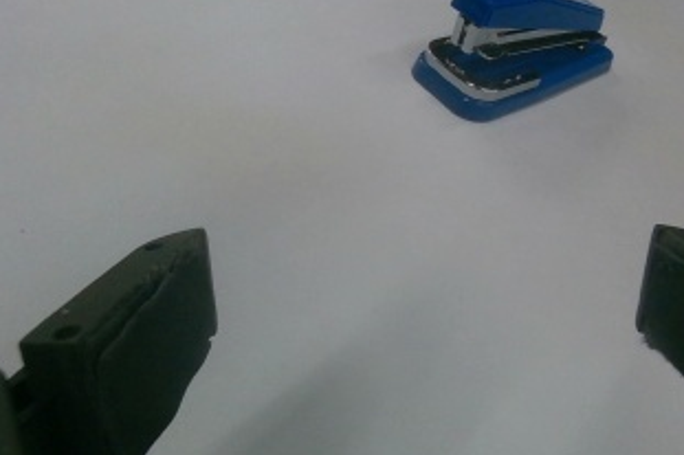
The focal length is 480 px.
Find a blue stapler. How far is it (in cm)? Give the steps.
Position in the image: (522, 49)
Edges: (414, 76), (591, 5)
Apparent size = sqrt((591 - 414)^2 + (76 - 5)^2) = 191 px
Physical size: about 11.0 cm
Distance = focal length * physical size / apparent size = 480 * 11.0 / 191 = 27.6 cm
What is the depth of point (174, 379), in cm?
7.6
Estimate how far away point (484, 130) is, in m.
0.244
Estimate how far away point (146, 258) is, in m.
0.079
